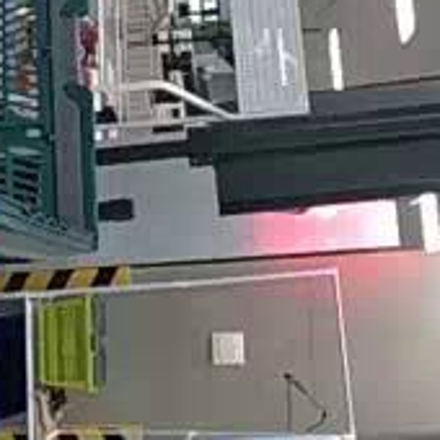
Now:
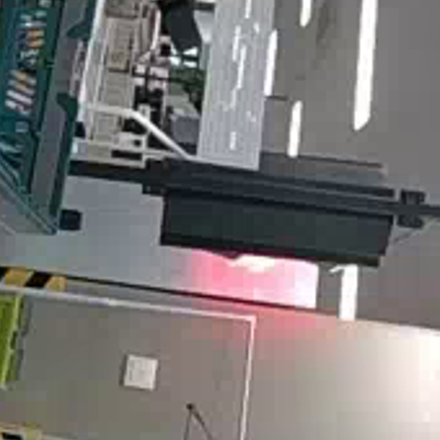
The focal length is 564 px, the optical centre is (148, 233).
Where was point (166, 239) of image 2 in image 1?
[226, 207]
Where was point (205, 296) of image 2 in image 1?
[280, 256]
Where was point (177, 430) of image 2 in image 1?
[278, 402]
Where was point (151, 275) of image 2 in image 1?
[219, 247]
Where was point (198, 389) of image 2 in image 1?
[291, 356]
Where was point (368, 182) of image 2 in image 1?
[439, 98]
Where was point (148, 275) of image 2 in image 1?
[216, 247]
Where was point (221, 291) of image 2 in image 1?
[294, 248]
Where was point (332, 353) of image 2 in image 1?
[429, 290]
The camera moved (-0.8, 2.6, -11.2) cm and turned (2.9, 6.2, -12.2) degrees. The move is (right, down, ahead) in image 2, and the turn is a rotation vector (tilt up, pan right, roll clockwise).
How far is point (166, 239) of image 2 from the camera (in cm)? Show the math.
Same point in image 1: (226, 207)
Lens distortion: small
Corrected for the turn = (226, 207) rotated by (-2.9, -6.2, 12.2) degrees = (166, 246)
Shift in y = 246 - 239 = 7 px, too small to triangulate
Depth ≈ 178.6 cm
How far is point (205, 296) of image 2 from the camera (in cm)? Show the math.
Same point in image 1: (280, 256)
Lens distortion: small
Corrected for the turn = (280, 256) rotated by (-2.9, -6.2, 12.2) degrees = (207, 304)
Shift in y = 304 - 296 = 8 px, too small to triangulate
Depth ≈ 242.3 cm
